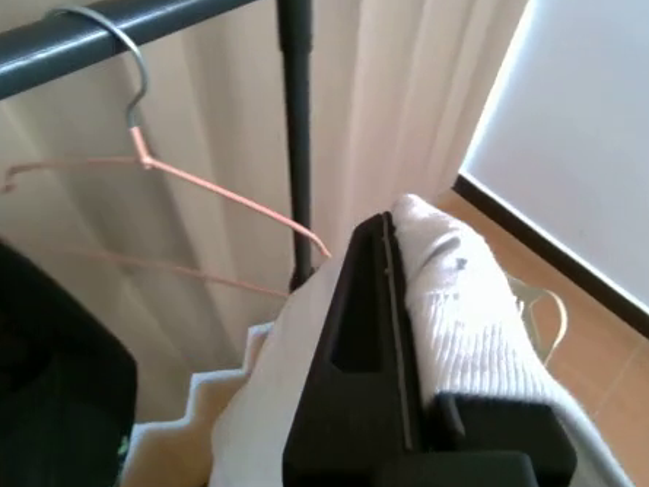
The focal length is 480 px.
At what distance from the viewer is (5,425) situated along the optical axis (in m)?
0.43

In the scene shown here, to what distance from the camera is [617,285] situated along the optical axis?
148.5 centimetres

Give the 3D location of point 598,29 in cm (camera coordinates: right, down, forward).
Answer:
(65.8, -51.5, 110.1)

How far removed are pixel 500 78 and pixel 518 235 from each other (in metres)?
0.58

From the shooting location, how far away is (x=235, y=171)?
863 mm

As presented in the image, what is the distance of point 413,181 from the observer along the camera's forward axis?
58.47 inches

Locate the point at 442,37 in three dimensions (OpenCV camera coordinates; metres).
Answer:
(0.256, -0.448, 1.025)

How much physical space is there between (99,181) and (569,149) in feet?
4.05

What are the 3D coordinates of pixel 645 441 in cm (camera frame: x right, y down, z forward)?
(90.3, 55.8, 126.7)

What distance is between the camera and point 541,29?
120.6 cm

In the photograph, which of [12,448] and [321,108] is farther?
[321,108]

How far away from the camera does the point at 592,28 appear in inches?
43.61

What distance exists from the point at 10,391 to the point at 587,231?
59.60 inches

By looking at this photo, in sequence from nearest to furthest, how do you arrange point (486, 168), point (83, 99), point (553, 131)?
point (83, 99) < point (553, 131) < point (486, 168)

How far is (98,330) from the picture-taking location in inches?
22.01

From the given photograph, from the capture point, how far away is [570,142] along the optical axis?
132.9 centimetres

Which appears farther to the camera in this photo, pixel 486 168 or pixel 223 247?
pixel 486 168

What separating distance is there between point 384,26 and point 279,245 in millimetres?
519

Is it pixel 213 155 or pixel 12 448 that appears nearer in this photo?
pixel 12 448

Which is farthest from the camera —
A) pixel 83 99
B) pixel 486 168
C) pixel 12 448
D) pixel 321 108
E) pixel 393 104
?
pixel 486 168

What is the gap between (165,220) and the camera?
76.9cm

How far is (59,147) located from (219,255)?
1.369 feet

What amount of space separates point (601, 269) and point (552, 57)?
70.7 centimetres
